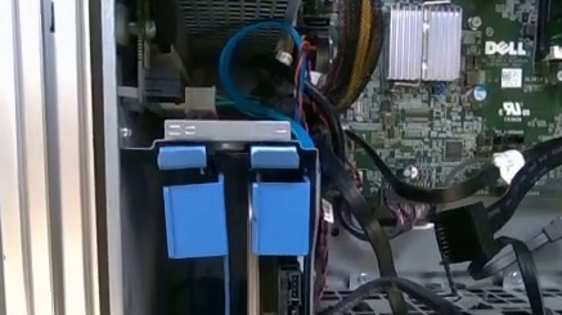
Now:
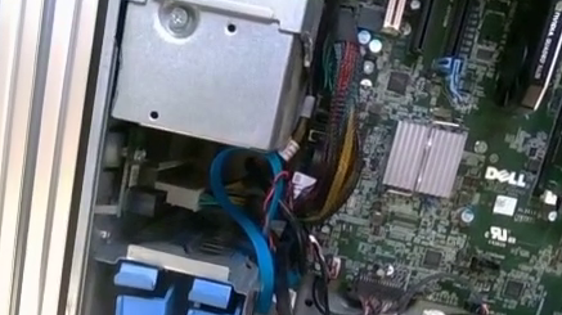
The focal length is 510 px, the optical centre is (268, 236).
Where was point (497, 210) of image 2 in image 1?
[504, 84]
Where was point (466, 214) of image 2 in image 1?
[478, 92]
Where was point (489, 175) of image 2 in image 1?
[489, 50]
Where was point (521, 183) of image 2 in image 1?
[521, 51]
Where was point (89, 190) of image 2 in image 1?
[111, 48]
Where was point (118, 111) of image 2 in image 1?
out of view
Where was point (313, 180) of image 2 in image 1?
[323, 73]
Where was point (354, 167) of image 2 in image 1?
[375, 31]
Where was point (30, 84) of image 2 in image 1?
out of view
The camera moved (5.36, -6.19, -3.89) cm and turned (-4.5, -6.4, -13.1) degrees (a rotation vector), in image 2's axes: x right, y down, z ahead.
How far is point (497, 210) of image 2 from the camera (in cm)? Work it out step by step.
Same point in image 1: (504, 84)
Lens distortion: small
Without the rotation = (504, 84) rotated by (4.5, 6.4, 13.1) degrees = (620, 98)
Parallax in x = 620 − 497 = 123 px
Pixels from centre = 620 − 268 = 352 px
Depth = (focal length × move right − pixels from centre × move ahead) / parallax = (510 × 5.36 − 352 × (-3.89)) / 123 = (2733.6 − (-1369.28)) / 123 = 4102.88 / 123 = 33.4 cm
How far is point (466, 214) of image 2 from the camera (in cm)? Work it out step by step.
Same point in image 1: (478, 92)
Lens distortion: small
Without the rotation = (478, 92) rotated by (4.5, 6.4, 13.1) degrees = (589, 101)
Parallax in x = 589 − 466 = 123 px
Pixels from centre = 589 − 268 = 321 px
Depth = (focal length × move right − pixels from centre × move ahead) / parallax = (510 × 5.36 − 321 × (-3.89)) / 123 = (2733.6 − (-1248.69)) / 123 = 3982.29 / 123 = 32.4 cm
